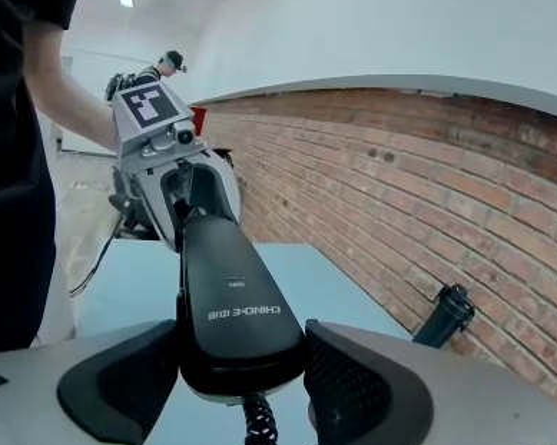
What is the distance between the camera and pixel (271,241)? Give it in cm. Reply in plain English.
As far as I can tell, pixel (271,241) is 118.7 cm from the camera.
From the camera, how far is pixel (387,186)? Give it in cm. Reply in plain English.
Pixel (387,186) sits 67.3 cm from the camera.
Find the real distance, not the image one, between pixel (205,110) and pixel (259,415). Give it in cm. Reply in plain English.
The distance separating pixel (205,110) and pixel (259,415) is roughly 241.6 cm.
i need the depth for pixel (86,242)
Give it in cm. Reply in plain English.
Along the camera's viewing axis, pixel (86,242) is 140.1 cm out.
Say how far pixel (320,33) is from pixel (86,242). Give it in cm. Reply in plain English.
The distance of pixel (320,33) from pixel (86,242) is about 214.3 cm.
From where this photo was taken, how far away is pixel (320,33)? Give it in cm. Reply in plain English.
Seen from the camera, pixel (320,33) lies at a depth of 73.4 cm.
